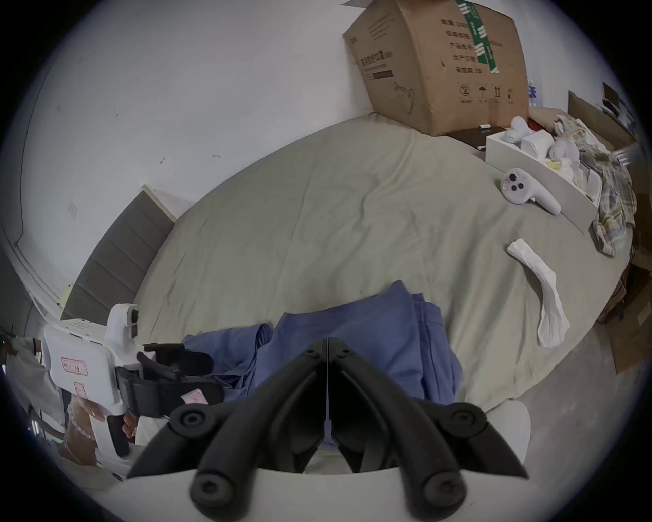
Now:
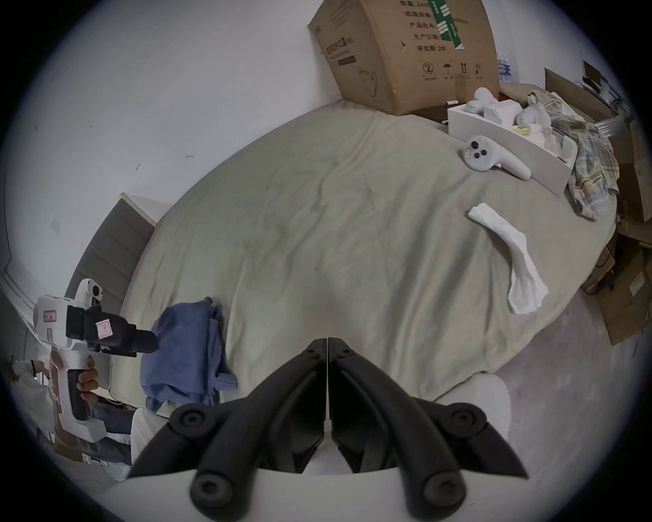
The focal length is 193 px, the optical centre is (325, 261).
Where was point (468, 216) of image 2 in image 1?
[507, 251]
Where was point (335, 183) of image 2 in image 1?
[377, 203]
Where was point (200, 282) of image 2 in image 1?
[228, 290]
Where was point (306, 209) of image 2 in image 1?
[348, 228]
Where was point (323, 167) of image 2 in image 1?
[363, 184]
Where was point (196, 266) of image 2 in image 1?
[223, 273]
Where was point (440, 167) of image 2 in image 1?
[480, 197]
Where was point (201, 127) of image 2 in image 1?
[230, 128]
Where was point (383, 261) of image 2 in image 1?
[430, 291]
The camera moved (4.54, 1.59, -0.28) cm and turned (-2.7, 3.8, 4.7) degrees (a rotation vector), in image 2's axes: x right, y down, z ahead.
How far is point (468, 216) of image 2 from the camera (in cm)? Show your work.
Match in image 1: (507, 251)
Lens distortion: too large to triangulate
Estimated depth ≈ 20.5 cm
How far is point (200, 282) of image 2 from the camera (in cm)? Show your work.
Match in image 1: (228, 290)
Lens distortion: too large to triangulate
Estimated depth ≈ 34.4 cm
